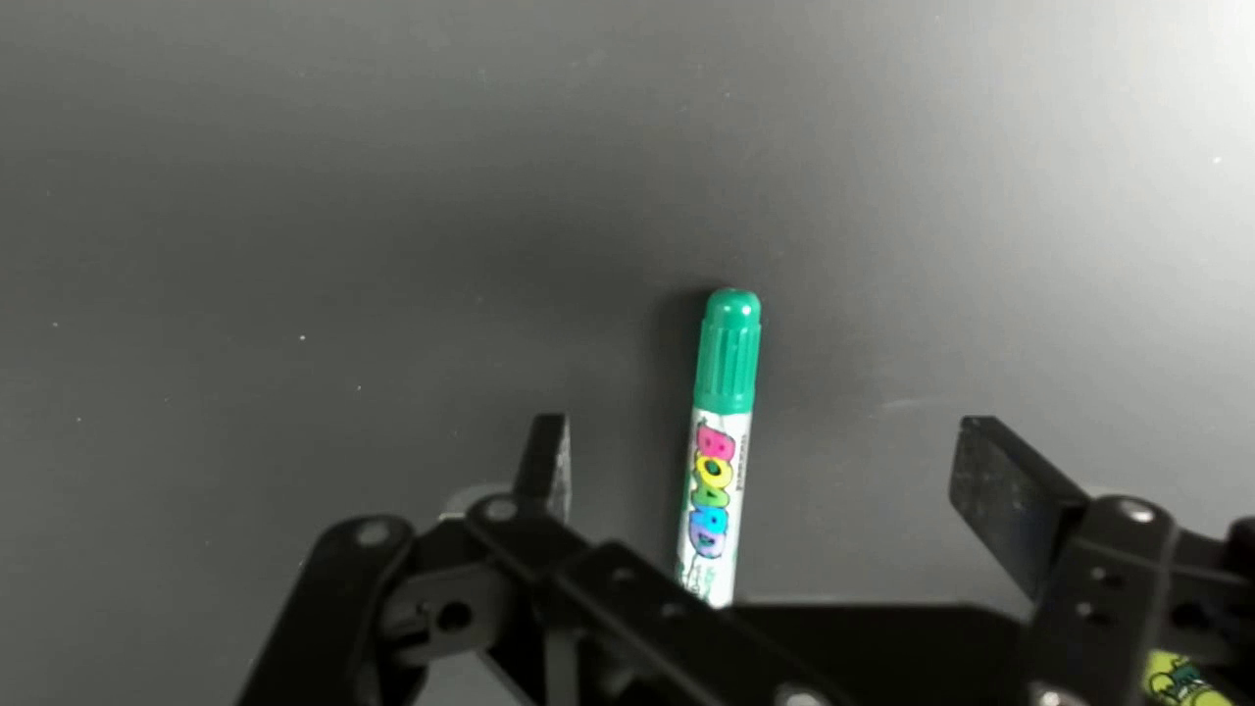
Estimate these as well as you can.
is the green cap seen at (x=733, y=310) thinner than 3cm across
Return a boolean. True
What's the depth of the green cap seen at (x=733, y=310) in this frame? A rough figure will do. Around 0.20m
